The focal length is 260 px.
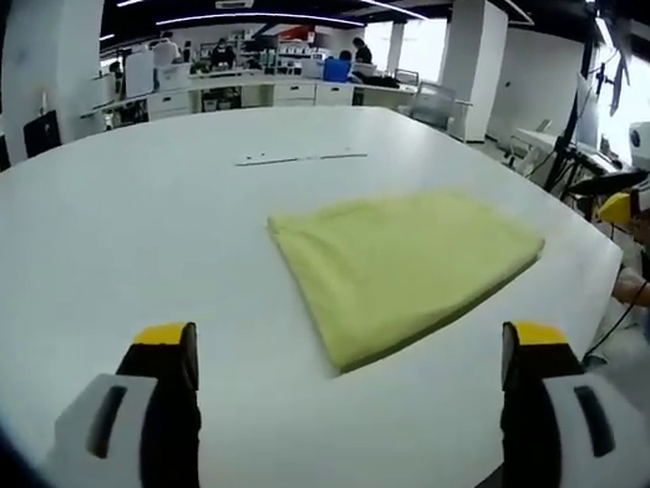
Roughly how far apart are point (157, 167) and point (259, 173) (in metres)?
0.250

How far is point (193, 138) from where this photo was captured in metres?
0.625

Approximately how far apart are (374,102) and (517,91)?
299.0 centimetres

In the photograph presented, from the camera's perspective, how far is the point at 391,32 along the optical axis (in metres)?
4.784

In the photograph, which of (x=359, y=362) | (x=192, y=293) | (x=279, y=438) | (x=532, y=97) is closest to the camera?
(x=279, y=438)

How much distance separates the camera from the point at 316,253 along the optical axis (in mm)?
301

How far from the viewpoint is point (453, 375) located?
0.189 meters

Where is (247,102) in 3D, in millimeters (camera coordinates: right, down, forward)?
(-1346, -2302, 3805)

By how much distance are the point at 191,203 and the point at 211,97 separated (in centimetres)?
425.4

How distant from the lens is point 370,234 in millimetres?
336

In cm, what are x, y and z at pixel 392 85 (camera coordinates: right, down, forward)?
(72.4, -173.1, 244.4)

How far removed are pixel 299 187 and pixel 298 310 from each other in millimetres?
248

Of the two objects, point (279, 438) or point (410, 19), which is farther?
point (410, 19)

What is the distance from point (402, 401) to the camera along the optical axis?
0.575 feet

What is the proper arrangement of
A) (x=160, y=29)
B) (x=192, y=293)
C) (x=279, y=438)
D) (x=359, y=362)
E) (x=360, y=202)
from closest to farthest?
(x=279, y=438) → (x=359, y=362) → (x=192, y=293) → (x=360, y=202) → (x=160, y=29)

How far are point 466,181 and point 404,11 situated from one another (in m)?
5.942

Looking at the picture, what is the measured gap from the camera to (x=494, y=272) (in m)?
0.291

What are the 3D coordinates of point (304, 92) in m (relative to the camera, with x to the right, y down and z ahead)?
(-0.206, -1.332, 2.067)

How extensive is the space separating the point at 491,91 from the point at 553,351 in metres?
4.963

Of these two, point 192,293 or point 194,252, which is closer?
point 192,293

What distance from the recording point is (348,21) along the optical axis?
5001 millimetres

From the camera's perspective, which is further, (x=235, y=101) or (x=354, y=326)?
(x=235, y=101)

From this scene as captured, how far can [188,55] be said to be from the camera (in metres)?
3.775
